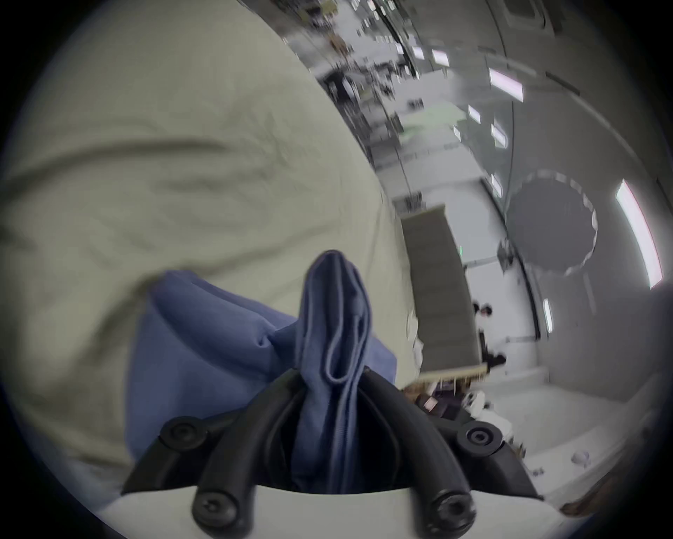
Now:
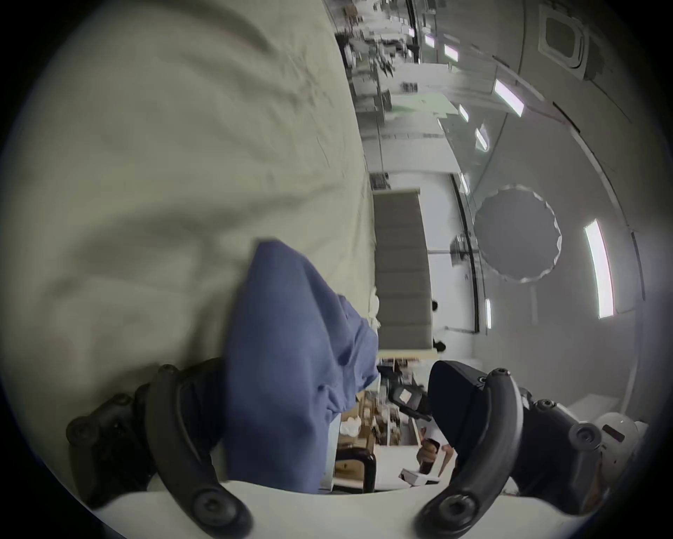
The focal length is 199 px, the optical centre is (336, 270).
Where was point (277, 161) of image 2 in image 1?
[252, 227]
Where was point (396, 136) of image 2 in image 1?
[417, 155]
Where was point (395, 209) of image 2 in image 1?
[423, 228]
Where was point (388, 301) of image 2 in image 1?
[431, 321]
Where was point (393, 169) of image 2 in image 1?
[425, 188]
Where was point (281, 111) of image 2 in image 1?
[252, 189]
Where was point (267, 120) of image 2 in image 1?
[239, 202]
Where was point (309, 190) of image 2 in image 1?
[290, 239]
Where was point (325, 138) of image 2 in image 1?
[310, 189]
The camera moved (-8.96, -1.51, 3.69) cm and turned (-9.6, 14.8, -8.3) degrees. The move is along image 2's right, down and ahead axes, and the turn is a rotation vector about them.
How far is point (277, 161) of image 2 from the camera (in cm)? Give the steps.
In image 1: (252, 227)
Lens distortion: too large to triangulate
Depth by eye: about 13.0 cm
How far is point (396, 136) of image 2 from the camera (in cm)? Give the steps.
In image 1: (417, 155)
Lens distortion: too large to triangulate
Depth by eye: about 294.3 cm
